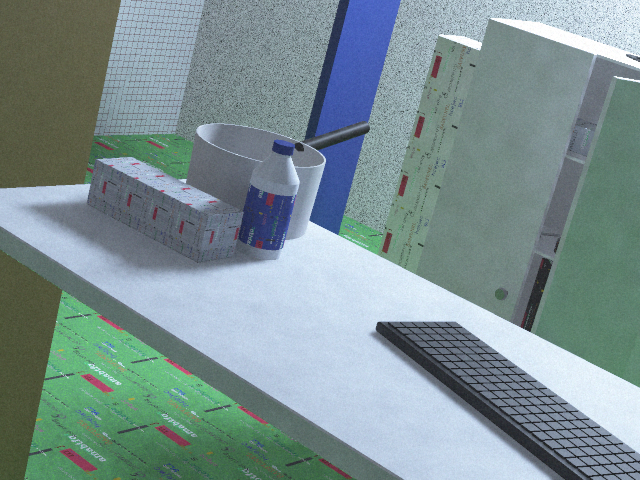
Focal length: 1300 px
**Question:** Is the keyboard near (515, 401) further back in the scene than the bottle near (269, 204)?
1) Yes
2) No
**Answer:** 2

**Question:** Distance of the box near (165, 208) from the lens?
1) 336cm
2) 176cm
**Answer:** 2

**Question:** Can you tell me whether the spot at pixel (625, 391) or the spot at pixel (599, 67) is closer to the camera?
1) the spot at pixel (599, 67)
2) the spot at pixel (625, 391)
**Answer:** 2

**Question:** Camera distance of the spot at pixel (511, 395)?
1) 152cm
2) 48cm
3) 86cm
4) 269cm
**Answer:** 1

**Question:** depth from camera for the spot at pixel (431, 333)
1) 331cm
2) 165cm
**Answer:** 2

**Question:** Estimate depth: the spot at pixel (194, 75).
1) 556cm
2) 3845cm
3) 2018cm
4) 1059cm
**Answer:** 1

